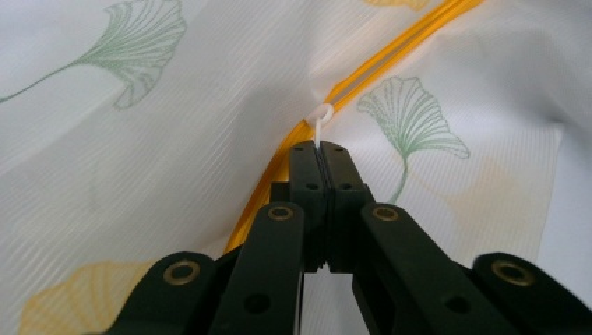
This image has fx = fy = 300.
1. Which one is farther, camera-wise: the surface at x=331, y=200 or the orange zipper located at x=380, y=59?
The orange zipper located at x=380, y=59
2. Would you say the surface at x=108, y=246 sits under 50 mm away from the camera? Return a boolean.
False
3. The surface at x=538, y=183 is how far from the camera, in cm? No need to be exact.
14 cm
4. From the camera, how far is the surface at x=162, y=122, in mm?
112 mm
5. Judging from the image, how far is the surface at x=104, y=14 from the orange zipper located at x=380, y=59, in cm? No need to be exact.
12 cm
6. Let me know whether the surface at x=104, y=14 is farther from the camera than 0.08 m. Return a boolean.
True
